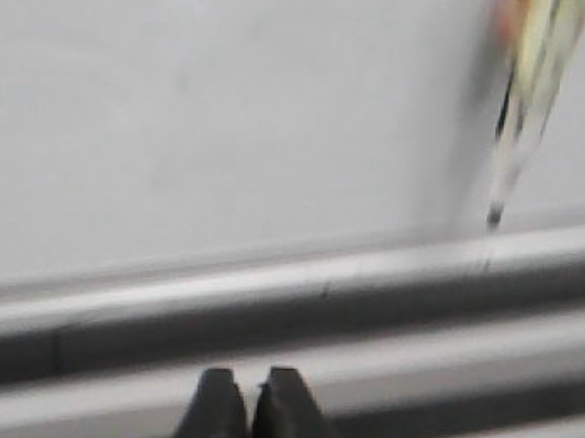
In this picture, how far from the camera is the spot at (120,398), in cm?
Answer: about 31.1 cm
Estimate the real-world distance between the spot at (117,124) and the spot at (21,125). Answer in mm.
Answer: about 29 mm
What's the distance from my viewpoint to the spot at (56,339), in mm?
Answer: about 295 mm
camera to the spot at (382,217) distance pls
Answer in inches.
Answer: about 11.9 in
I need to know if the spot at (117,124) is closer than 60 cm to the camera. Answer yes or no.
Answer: yes
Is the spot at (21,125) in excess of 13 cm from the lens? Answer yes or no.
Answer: yes
